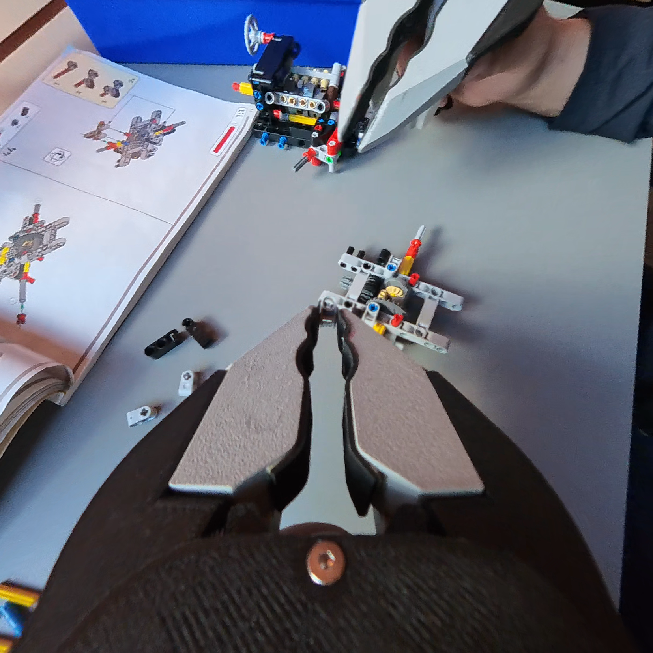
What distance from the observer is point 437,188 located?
265 millimetres

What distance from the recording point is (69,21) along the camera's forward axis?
0.334m

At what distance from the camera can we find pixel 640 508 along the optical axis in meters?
0.223

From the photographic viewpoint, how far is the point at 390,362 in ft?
0.322

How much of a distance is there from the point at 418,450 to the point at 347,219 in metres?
0.212

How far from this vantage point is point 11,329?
208 millimetres

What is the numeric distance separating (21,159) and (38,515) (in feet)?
0.865

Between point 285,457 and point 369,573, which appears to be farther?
point 285,457

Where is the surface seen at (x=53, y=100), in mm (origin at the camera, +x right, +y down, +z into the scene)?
(-234, -193, 285)

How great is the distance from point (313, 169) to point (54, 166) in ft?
0.669

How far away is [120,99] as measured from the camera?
0.289 meters

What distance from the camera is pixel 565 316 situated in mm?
224

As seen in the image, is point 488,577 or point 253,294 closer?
point 488,577

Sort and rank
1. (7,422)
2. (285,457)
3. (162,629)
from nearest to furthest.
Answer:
(162,629) < (285,457) < (7,422)

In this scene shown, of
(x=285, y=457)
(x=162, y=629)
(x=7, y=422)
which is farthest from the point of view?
(x=7, y=422)

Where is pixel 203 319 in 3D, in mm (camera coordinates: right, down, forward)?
(-83, -4, 218)

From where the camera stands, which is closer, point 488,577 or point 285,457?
point 488,577

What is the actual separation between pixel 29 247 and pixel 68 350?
0.089 m

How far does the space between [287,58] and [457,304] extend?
227mm

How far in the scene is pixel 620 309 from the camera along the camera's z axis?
22.6 cm

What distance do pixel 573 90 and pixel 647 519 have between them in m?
0.327

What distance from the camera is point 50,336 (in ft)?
0.677

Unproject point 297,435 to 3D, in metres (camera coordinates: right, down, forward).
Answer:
(-0.007, 0.026, 0.074)
